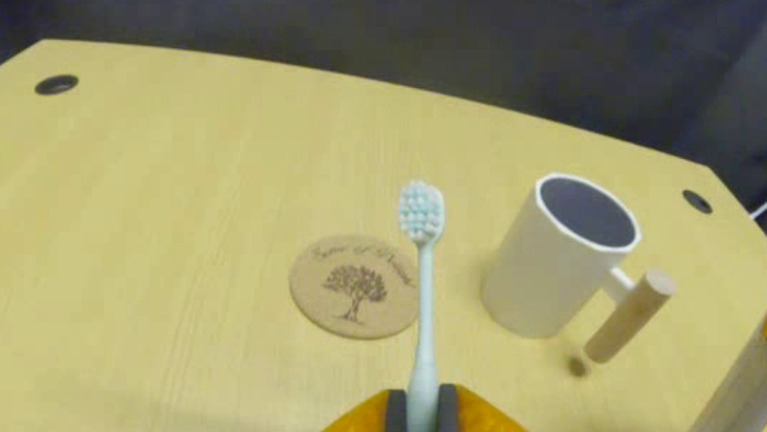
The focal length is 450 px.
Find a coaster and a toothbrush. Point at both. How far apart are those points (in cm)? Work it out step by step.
Coaster: at (355, 292), depth ≈ 32.7 cm
Toothbrush: at (418, 202), depth ≈ 16.3 cm
Difference across the image ≈ 8.7 cm
Depth difference = 32.7 - 16.3 = 16.4 cm
Distance = sqrt(difference across the image^2 + depth difference^2) = sqrt(8.7^2 + 16.4^2) = 18.6 cm
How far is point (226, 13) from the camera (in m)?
0.664
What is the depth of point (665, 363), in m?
0.346
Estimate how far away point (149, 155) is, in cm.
39.6
